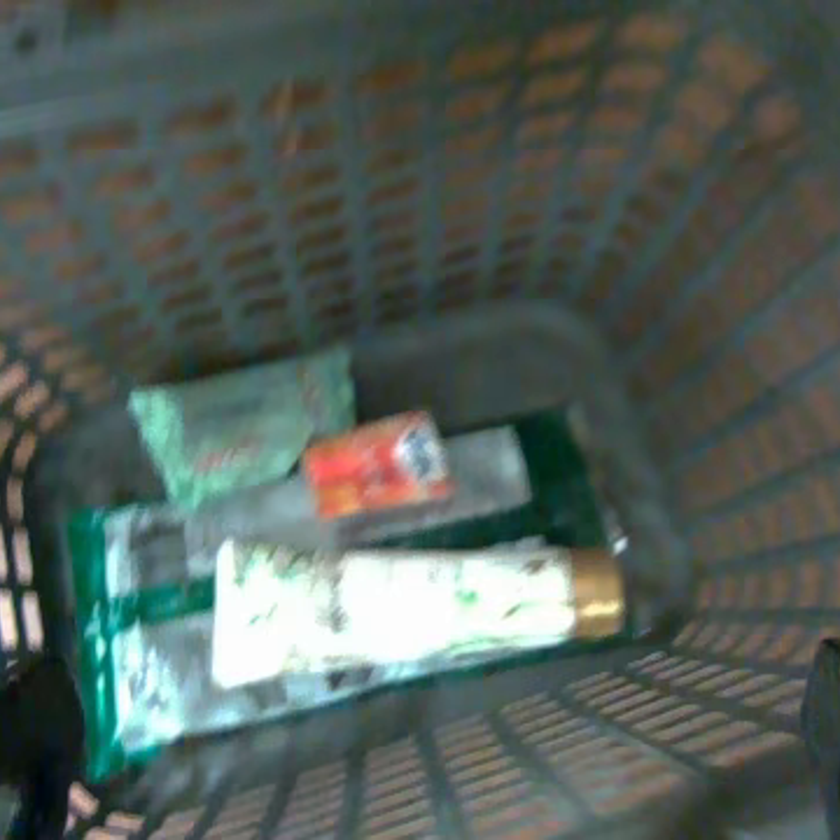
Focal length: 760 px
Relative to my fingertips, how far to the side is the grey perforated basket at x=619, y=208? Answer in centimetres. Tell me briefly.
8.7 cm right or so.
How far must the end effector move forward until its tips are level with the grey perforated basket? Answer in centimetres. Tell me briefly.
Looks like 32.2 cm.
